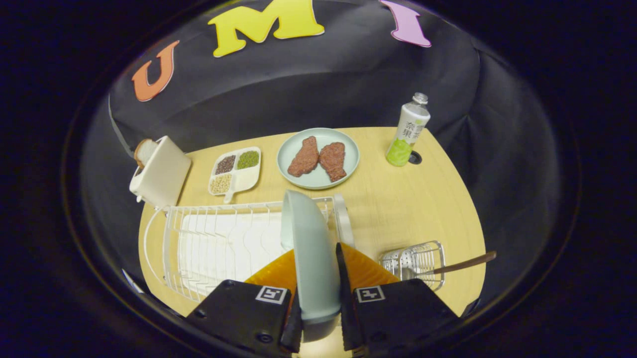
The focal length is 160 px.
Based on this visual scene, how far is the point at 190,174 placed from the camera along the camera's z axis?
453 mm

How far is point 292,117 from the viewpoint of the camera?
0.543 meters

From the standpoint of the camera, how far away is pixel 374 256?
0.898ft

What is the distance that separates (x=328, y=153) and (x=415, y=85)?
1.603 feet

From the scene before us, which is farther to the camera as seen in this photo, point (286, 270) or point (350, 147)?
point (350, 147)

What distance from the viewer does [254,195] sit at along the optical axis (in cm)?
37.8

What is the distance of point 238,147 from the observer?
19.97 inches

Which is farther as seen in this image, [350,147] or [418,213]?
[350,147]

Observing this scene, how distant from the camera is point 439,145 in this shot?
0.447 metres

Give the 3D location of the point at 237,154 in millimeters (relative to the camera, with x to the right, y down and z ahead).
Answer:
(-283, -109, 471)

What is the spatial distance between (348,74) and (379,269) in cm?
57.5

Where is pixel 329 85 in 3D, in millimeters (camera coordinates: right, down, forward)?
(22, -376, 441)

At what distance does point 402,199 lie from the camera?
1.125 ft

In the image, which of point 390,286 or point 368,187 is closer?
point 390,286

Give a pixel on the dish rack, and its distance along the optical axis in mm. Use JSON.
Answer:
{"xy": [219, 243], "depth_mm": 288}

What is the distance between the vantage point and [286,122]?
561 millimetres

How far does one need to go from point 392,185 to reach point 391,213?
8.4cm

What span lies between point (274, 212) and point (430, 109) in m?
0.767
